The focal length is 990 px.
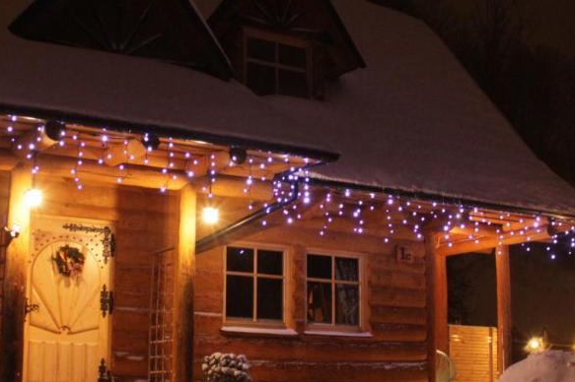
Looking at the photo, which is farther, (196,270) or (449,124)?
(449,124)

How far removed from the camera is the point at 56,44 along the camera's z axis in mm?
11906

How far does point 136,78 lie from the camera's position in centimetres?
1190

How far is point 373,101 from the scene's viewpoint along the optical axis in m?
16.5

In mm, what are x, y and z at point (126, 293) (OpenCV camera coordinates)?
(-2208, 1414, 13514)

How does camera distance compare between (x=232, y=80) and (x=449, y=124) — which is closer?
(x=232, y=80)

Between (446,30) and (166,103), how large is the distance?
25139 mm

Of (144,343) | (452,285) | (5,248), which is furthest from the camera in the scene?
(452,285)

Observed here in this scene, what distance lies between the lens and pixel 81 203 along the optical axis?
13422 millimetres

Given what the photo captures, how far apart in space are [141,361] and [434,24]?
79.6ft

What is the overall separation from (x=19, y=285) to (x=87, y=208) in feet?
7.62

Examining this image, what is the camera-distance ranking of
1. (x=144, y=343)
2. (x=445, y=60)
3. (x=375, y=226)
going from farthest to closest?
(x=445, y=60)
(x=375, y=226)
(x=144, y=343)

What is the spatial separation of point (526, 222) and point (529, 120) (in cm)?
2276

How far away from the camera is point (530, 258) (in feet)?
122

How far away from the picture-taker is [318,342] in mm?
15267

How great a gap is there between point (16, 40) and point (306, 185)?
13.7 feet

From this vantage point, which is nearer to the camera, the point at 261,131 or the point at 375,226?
the point at 261,131

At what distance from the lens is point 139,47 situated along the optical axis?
12573mm

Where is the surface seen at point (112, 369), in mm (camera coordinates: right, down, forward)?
(-2338, 2395, 13169)

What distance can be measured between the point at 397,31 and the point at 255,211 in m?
7.50

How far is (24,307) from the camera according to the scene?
11.3 metres

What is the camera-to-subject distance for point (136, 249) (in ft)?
45.0

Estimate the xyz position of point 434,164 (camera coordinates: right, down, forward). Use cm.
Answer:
(224, -40, 1540)
